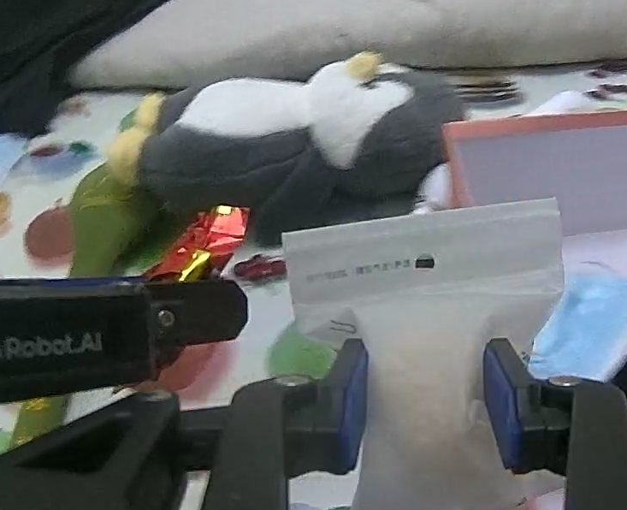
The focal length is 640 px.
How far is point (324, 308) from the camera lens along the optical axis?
0.161 meters

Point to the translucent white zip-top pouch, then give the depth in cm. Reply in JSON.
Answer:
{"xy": [426, 306], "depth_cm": 15.4}

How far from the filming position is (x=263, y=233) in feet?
1.843

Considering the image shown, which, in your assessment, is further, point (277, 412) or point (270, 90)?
point (270, 90)

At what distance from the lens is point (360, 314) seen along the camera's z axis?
0.512 feet

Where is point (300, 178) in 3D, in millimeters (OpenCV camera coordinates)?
(-12, -66, 546)

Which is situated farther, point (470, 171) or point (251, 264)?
point (251, 264)

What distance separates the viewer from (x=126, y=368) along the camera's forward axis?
0.129 m

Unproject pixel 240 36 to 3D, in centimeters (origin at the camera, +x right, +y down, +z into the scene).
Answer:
(-10.1, -28.0, 78.9)

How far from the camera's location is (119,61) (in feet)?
2.724

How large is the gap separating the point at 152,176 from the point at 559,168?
34.0cm

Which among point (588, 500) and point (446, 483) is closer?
point (588, 500)

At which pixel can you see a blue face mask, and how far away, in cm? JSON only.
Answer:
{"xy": [601, 311], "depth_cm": 38.8}

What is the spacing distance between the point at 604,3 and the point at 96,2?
2.366 feet

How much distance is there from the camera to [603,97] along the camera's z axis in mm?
682

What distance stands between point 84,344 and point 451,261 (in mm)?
93

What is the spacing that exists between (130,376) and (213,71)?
0.711 meters

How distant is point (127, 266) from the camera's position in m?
0.569

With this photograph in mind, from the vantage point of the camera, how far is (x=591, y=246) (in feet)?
1.653
